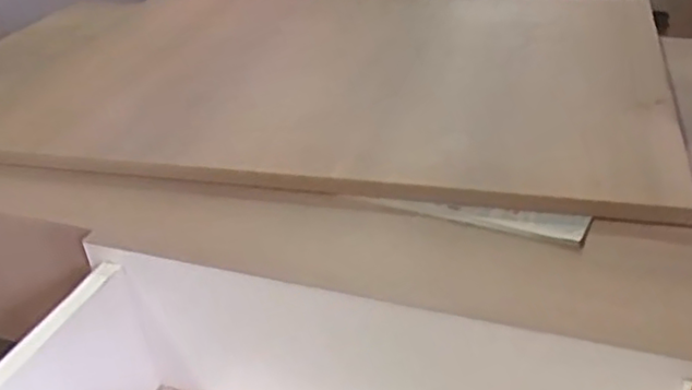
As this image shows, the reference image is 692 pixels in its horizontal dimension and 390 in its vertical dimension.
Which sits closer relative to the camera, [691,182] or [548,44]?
[691,182]

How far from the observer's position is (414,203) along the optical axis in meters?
0.659

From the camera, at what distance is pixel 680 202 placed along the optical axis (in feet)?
1.969

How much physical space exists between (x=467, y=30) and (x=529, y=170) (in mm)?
374

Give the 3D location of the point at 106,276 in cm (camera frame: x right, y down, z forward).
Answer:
(-21.7, 7.4, 64.6)

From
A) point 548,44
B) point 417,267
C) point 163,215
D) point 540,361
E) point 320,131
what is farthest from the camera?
point 548,44

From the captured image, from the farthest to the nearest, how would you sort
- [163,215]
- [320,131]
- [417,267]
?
1. [320,131]
2. [163,215]
3. [417,267]

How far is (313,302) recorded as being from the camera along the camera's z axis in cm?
60.1

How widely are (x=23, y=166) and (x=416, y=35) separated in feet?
1.719

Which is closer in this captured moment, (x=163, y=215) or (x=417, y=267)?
(x=417, y=267)

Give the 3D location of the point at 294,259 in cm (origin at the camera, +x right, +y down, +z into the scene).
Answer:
(-4.5, 5.6, 61.9)

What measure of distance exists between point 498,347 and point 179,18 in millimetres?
712

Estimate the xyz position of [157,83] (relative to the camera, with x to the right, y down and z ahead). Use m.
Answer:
(-0.237, -0.141, 0.889)

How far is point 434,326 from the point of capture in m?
0.561

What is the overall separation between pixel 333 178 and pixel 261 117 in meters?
0.166

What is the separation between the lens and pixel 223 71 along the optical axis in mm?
906

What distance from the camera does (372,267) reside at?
601 millimetres

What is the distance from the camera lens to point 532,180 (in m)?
0.640

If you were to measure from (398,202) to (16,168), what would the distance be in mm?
422

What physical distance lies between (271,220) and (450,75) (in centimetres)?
33.3

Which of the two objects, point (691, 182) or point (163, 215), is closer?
point (691, 182)

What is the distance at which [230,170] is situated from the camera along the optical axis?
71.0 cm

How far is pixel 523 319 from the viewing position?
53.8 centimetres
